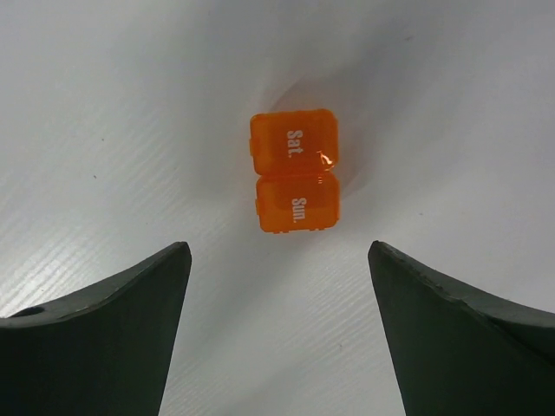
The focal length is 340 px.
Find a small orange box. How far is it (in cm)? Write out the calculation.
Location: (291, 142)
Edge pixels: (251, 146), (337, 139)
Apparent span = sqrt((337 - 251)^2 + (146 - 139)^2) = 86 px
Physical span: about 4.0 cm
Depth = focal length * physical span / apparent span = 340 * 4.0 / 86 = 15.8 cm
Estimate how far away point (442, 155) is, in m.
0.18
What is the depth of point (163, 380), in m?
0.12
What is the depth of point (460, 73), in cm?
17.1
